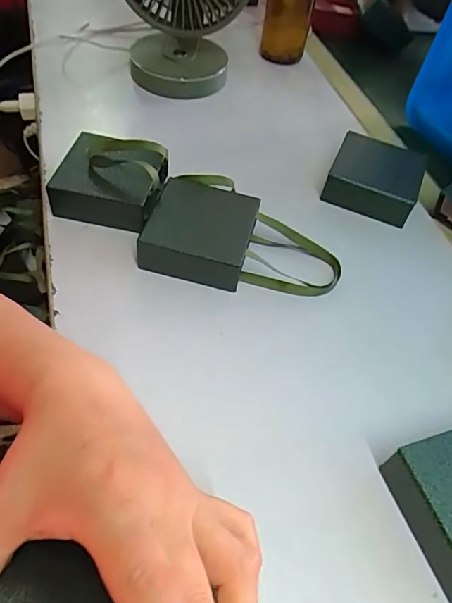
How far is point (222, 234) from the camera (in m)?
0.403
